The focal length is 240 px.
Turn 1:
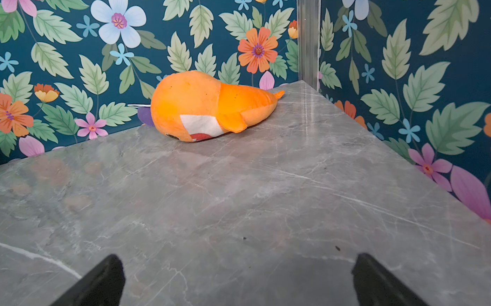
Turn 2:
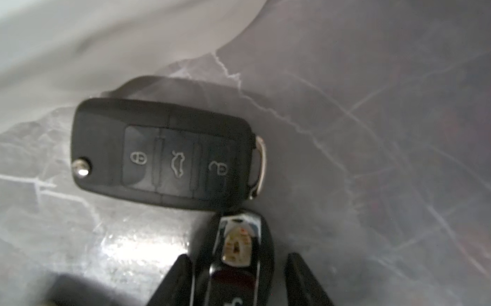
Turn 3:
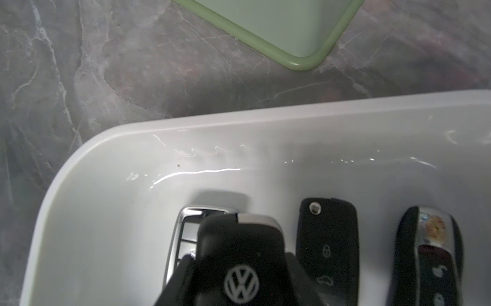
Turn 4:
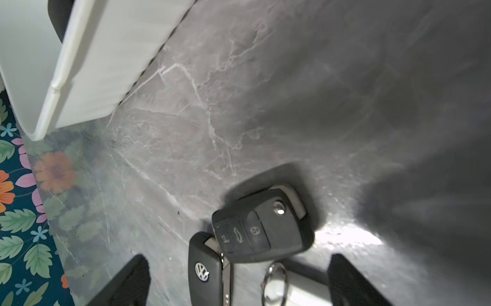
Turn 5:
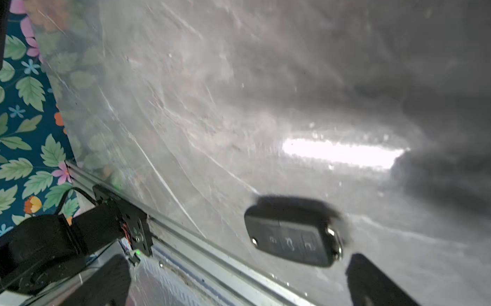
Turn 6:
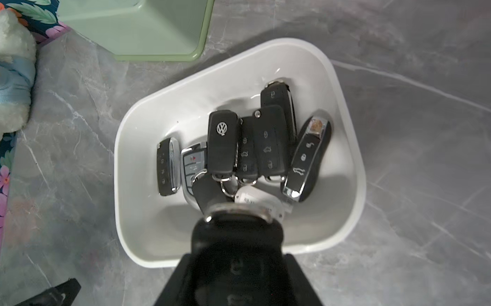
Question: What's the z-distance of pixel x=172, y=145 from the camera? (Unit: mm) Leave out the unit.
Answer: 293

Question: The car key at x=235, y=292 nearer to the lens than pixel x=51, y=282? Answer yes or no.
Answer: yes

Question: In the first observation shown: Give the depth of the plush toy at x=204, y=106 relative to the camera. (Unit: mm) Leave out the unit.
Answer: 318

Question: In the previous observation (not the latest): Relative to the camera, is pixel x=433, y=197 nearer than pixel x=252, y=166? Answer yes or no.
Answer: yes

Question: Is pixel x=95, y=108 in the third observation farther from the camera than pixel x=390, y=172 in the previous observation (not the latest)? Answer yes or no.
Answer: yes

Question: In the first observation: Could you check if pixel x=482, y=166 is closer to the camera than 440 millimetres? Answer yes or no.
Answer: yes

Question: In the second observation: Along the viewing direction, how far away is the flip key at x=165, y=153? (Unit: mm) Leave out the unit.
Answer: 77

